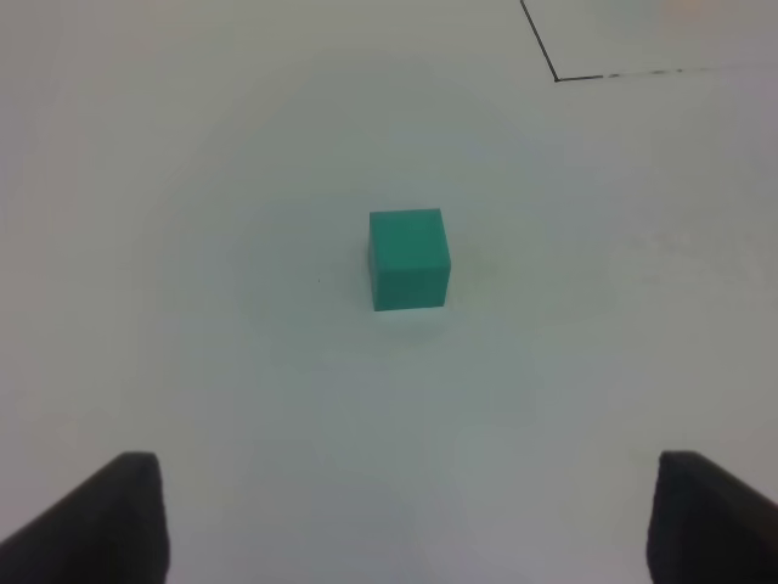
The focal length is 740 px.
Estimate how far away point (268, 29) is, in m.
0.563
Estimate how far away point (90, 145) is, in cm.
48.8
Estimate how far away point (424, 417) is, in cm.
38.2
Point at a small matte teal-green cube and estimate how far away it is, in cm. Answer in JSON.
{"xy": [409, 248], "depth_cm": 39.2}
